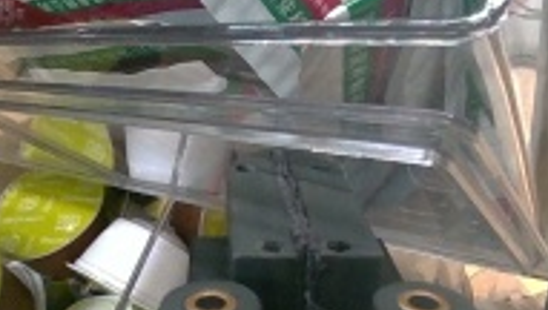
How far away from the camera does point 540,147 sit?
0.140 meters

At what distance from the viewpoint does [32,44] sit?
129 millimetres

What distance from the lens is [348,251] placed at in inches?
3.17

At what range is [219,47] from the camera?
0.095 metres

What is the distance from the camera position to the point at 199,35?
0.100 m

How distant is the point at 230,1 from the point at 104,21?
55 millimetres

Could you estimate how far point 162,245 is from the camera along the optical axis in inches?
9.32

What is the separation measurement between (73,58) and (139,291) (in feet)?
0.411

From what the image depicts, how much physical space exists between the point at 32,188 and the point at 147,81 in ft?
0.551

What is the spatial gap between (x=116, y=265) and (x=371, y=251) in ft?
0.562

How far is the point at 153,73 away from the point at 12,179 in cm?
21.6

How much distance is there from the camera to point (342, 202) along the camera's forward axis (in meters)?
0.096

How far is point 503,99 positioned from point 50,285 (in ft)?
0.698

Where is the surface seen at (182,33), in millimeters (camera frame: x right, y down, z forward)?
(-16, -21, 107)

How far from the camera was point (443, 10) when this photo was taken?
0.119 m

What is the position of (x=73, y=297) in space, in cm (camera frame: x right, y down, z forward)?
(-8.3, 5.9, 25.1)

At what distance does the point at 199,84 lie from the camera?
0.379ft

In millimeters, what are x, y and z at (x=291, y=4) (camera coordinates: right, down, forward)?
(3, -31, 129)
